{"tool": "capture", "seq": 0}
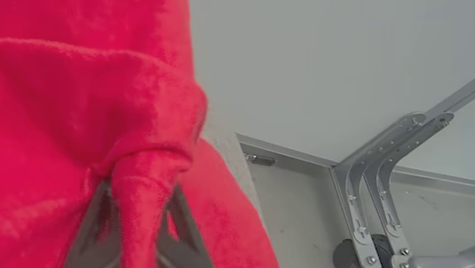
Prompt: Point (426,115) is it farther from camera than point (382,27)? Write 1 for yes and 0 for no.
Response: 1

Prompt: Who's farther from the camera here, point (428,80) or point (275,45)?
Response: Point (428,80).

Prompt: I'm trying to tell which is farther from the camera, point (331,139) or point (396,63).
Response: Point (331,139).

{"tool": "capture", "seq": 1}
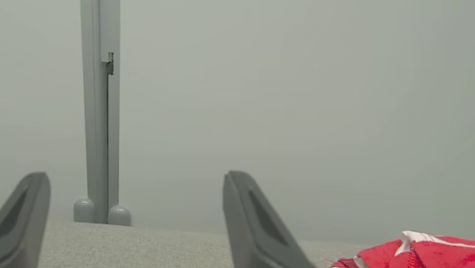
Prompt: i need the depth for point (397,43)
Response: 678 millimetres.

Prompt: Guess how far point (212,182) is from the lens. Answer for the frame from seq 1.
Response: 728 millimetres.

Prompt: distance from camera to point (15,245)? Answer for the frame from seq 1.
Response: 72 millimetres.

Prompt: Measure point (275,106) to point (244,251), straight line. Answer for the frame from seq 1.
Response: 612 millimetres.

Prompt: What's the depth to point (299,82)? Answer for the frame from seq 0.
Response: 703 millimetres.

